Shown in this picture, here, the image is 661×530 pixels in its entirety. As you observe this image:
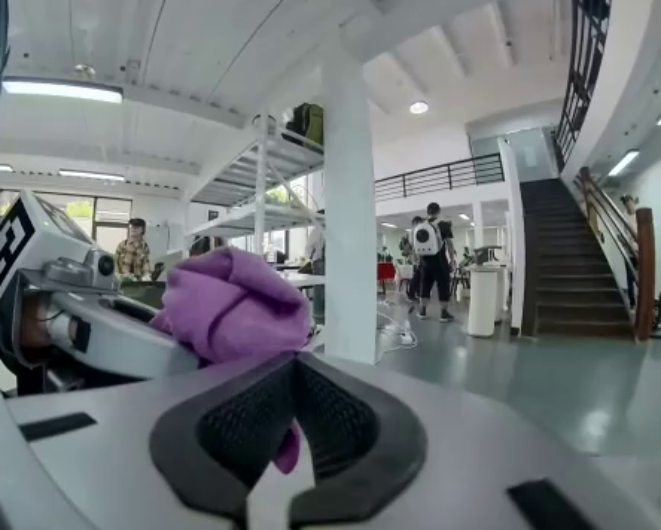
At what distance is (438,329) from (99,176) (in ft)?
18.776

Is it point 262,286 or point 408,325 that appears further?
point 408,325

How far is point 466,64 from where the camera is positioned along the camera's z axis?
168.40 inches

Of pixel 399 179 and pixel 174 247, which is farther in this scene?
pixel 399 179

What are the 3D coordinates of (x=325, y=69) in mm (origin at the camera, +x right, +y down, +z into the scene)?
(1, -1432, 1308)

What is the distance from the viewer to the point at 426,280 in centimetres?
301.7

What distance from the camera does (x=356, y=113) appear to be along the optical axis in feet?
4.190

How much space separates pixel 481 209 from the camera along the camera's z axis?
5.647m

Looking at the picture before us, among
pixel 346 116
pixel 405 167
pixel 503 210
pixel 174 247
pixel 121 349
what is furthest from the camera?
pixel 405 167

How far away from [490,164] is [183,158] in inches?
303.13

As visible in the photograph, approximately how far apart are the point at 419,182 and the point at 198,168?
6266 mm

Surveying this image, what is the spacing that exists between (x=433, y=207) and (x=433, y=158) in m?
4.688

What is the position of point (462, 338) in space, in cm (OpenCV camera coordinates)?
(143.7, 81.0, 227.6)

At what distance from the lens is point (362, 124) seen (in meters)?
1.307

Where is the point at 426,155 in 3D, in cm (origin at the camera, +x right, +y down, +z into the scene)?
(316.5, -344.0, 655.0)

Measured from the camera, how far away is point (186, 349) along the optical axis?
11.5 cm

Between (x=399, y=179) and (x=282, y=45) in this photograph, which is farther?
(x=399, y=179)

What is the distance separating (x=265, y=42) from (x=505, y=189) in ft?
20.933

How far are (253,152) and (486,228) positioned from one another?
697.5cm

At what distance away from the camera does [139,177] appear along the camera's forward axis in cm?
372.6

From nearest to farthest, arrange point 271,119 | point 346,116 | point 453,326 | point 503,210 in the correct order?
point 271,119, point 346,116, point 453,326, point 503,210

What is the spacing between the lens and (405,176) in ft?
23.029

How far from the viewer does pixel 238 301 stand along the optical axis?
0.422ft
